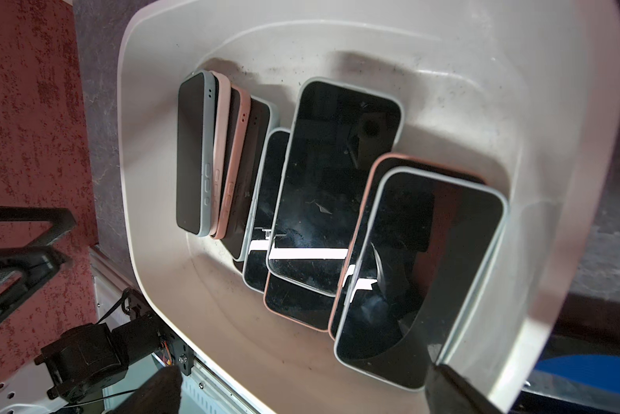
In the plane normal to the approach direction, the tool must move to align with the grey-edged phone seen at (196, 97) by 4.2 inches to the left and 3.2 inches up.
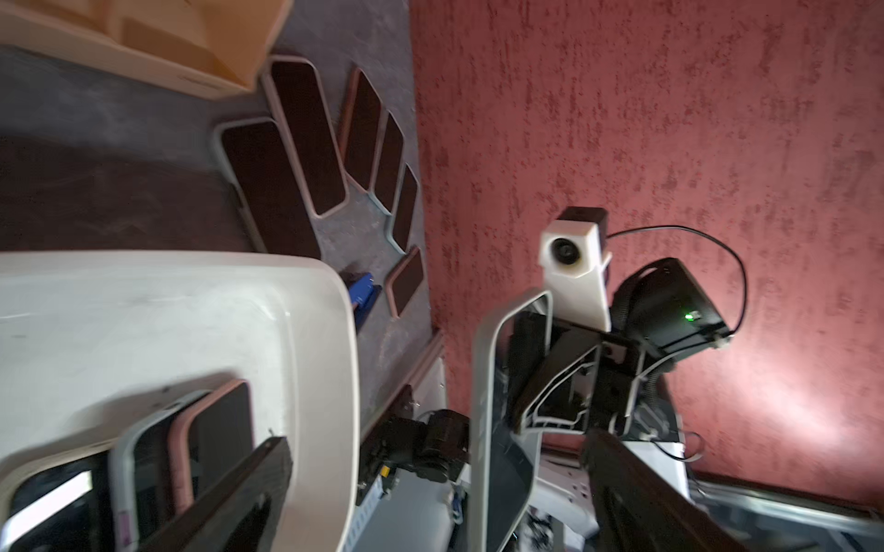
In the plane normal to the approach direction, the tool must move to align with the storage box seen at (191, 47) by 7.2 inches to the left and 4.9 inches up.
